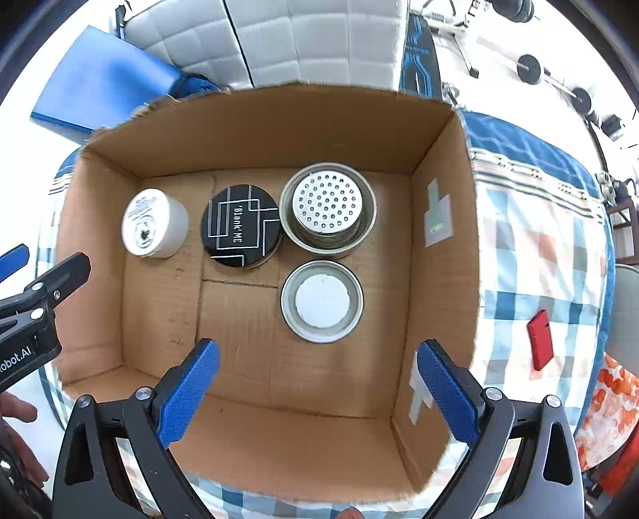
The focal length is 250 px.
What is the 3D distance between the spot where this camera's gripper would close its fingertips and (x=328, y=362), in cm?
6.6

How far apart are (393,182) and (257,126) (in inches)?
4.51

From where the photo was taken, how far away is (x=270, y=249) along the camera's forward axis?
173mm

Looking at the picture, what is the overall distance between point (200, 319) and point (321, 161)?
6.51 inches

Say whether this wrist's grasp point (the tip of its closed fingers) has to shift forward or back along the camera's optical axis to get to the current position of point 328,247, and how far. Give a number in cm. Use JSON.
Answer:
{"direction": "forward", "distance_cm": 2.7}

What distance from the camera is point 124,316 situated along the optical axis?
20.0 centimetres

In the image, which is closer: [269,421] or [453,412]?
[453,412]

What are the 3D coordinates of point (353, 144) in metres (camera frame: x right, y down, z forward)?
(0.025, -0.085, 0.148)

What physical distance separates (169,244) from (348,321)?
0.500 feet

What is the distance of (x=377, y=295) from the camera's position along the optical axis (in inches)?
7.22

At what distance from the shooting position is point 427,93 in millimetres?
807

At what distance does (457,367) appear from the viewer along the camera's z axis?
0.254 ft

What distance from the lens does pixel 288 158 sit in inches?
6.89

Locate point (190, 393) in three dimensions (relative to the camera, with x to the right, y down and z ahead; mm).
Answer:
(-46, 45, 74)

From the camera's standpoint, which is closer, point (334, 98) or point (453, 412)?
point (453, 412)

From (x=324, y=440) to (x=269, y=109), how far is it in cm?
22.3

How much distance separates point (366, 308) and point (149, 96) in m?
0.74

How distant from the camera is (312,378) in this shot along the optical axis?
7.26 inches

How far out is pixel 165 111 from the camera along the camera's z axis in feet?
0.34

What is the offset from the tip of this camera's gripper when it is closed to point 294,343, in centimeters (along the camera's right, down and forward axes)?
(-1.8, 2.0, 5.8)

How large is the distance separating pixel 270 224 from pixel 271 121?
0.240 feet

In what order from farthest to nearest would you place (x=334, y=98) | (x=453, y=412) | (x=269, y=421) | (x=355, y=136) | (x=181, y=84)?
(x=181, y=84)
(x=269, y=421)
(x=355, y=136)
(x=334, y=98)
(x=453, y=412)

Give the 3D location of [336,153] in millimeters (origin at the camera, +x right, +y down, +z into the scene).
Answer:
(14, -84, 162)

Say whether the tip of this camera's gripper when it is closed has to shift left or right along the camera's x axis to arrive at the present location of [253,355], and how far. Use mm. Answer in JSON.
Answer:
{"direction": "left", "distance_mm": 53}

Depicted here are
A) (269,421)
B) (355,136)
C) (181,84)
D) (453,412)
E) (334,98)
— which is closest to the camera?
(453,412)

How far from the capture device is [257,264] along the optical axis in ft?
0.59

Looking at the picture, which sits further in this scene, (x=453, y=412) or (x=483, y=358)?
(x=483, y=358)
